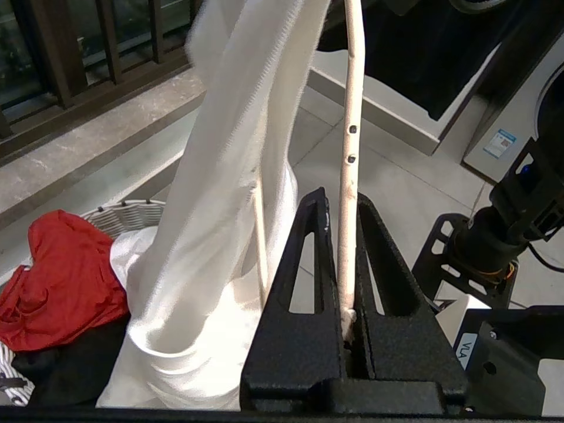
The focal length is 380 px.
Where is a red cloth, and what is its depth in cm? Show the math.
Position in the image: (61, 297)
Edges: (35, 221), (65, 343)
Span in pixels = √((65 - 35)² + (343 - 221)²) = 126 px
True span ≈ 19.3 cm
Depth = focal length · true span / span in pixels = 380 · 19.3 / 126 = 58.2 cm
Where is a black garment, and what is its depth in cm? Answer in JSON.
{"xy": [69, 369], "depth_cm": 52.0}
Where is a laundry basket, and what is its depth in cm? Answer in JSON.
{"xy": [124, 216], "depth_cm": 69.6}
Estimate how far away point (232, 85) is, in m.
0.144
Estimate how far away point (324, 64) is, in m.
1.466
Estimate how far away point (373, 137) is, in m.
1.470
